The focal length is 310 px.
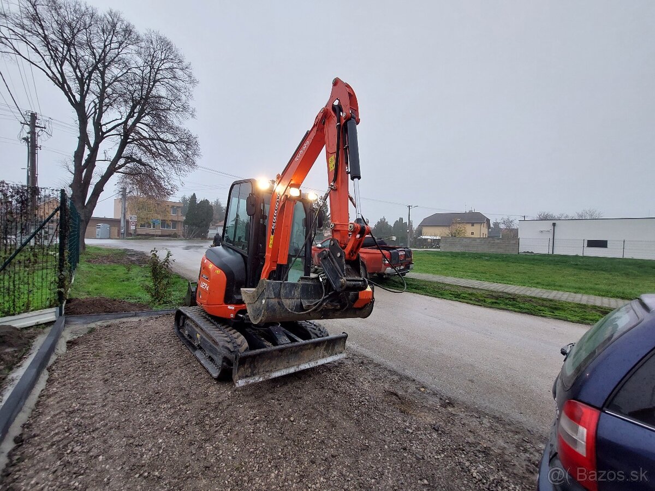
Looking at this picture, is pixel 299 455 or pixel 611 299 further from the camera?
pixel 611 299

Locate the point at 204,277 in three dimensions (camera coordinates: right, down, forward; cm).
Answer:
(-181, 47, 460)

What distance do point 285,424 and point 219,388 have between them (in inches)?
41.2

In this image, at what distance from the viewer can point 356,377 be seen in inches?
155

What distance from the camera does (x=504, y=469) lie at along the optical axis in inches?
96.4

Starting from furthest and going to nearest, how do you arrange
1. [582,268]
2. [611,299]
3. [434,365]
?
[582,268] → [611,299] → [434,365]

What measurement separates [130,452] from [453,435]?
2.74 m

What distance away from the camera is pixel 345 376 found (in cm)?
393

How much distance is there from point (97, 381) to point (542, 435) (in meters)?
4.70

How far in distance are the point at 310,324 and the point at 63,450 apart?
2.76 m

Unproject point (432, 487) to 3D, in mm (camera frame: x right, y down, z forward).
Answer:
(752, 1741, 2244)

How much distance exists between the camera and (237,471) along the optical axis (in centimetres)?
231

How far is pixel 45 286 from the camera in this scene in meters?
6.10

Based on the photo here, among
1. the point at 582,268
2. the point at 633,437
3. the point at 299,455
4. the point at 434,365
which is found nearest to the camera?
the point at 633,437

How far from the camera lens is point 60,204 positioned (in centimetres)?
559

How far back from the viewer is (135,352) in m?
4.41

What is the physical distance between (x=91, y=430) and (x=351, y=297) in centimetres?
258

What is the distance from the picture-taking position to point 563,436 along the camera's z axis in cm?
150

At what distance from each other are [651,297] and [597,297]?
1063 centimetres

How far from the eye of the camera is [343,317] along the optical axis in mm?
3502

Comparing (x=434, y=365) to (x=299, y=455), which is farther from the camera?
(x=434, y=365)

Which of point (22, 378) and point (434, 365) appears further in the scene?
point (434, 365)

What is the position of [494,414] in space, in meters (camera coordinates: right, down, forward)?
(1.75, 1.77, 3.27)
